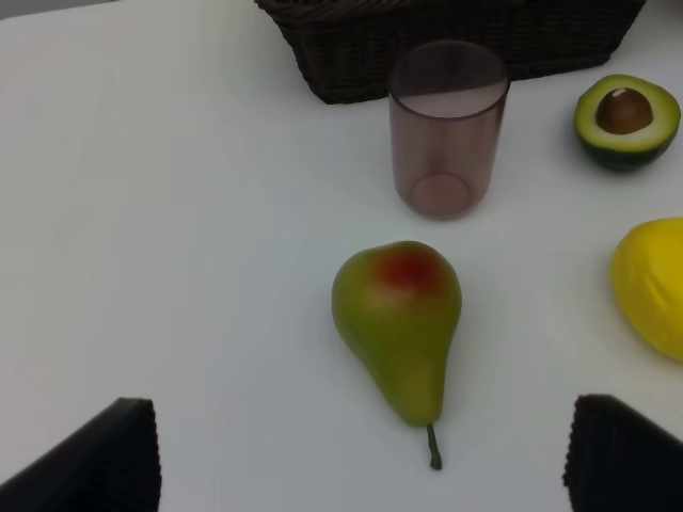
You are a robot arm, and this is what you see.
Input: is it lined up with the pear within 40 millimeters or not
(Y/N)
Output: N
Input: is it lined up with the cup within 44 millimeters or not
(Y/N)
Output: N
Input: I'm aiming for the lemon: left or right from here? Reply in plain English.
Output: My answer: right.
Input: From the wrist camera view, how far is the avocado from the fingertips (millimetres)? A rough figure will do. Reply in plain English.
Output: Close to 362 millimeters.
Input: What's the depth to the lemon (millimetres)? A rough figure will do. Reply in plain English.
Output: The camera is 351 millimeters from the lemon.
